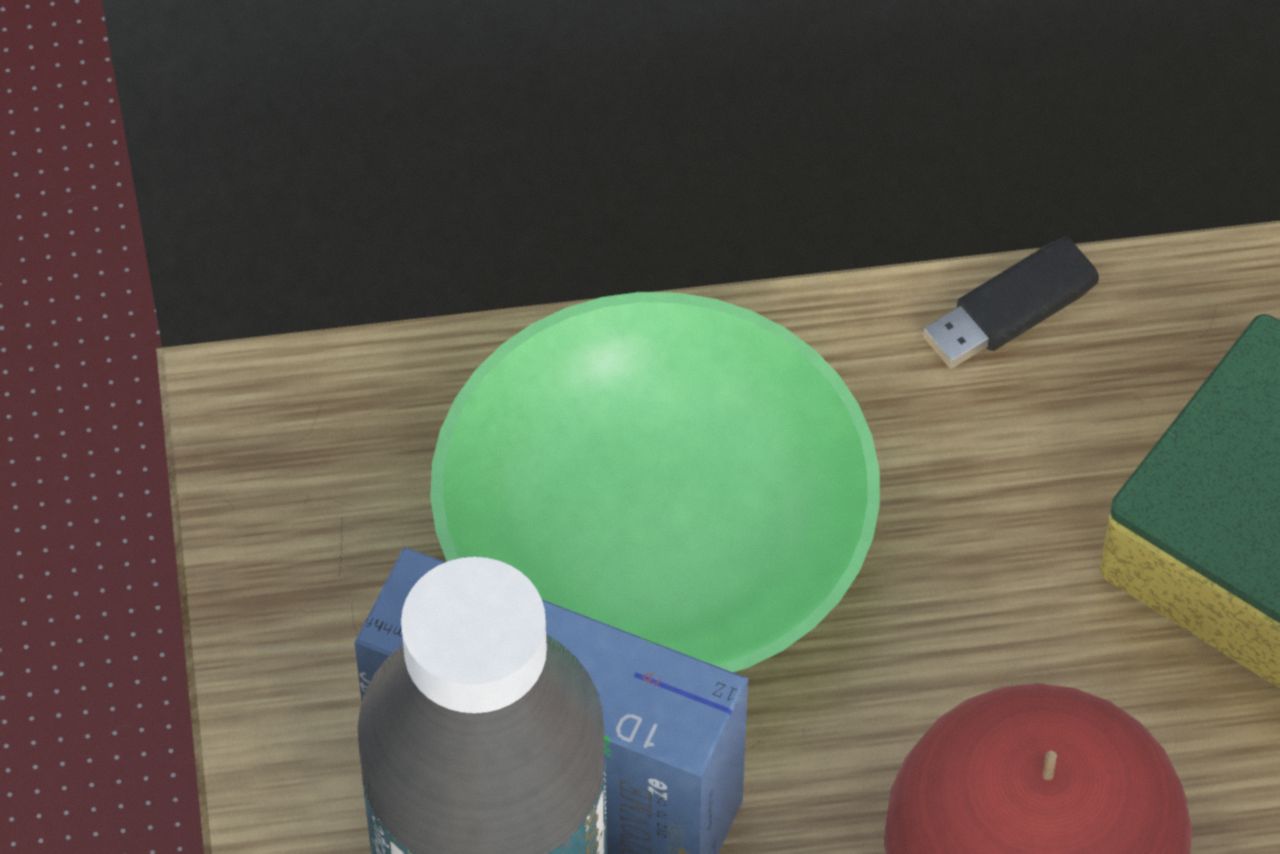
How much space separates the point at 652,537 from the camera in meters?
1.174

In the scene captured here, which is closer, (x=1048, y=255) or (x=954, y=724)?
(x=954, y=724)

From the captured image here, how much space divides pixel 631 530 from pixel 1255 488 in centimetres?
15.5

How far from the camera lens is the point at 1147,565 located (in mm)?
1151

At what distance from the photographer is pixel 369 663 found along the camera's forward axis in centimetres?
109.5

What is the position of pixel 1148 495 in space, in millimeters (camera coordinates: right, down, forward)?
(124, 17, 1142)

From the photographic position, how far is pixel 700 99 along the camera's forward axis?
1.455m

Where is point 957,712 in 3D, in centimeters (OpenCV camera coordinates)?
(7.4, 6.6, 109.5)

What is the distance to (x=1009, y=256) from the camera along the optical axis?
1220mm

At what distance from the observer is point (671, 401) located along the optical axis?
119.1 cm

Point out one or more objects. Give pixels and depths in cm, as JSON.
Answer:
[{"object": "bottle", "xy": [481, 726], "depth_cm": 99.1}, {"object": "bowl", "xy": [664, 473], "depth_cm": 118.3}]

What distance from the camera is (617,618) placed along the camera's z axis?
1.163m

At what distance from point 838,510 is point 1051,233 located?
1.332 ft

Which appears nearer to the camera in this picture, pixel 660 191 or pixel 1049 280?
pixel 1049 280

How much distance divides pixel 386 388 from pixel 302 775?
111 mm

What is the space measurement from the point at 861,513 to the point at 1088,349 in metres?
0.090

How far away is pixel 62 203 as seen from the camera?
7.362 ft

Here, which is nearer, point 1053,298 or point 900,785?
point 900,785
